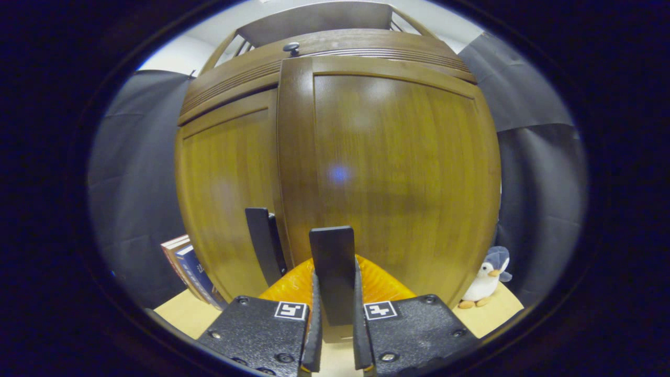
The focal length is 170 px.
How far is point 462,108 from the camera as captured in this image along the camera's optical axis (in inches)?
5.77

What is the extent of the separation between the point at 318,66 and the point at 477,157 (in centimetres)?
23.8

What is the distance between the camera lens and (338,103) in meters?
0.156

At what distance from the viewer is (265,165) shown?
193 mm

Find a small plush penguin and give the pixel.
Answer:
(487, 280)

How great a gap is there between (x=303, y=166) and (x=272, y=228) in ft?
0.300

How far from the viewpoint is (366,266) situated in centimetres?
12.1

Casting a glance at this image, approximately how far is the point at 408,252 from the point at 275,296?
0.550 feet

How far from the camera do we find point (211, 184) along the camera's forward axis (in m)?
0.208

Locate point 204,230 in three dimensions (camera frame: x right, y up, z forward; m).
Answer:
(-0.238, -0.078, 0.229)

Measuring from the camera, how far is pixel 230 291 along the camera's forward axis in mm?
268

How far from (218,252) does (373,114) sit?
0.346m

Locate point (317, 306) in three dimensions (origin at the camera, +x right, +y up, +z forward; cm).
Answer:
(-1.0, -6.9, 7.0)

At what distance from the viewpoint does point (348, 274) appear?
0.369 ft

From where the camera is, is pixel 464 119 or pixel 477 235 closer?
pixel 464 119

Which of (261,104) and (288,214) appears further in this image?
(261,104)

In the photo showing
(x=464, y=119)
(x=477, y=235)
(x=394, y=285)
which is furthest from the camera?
(x=477, y=235)

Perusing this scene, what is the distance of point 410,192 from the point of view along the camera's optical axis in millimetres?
172
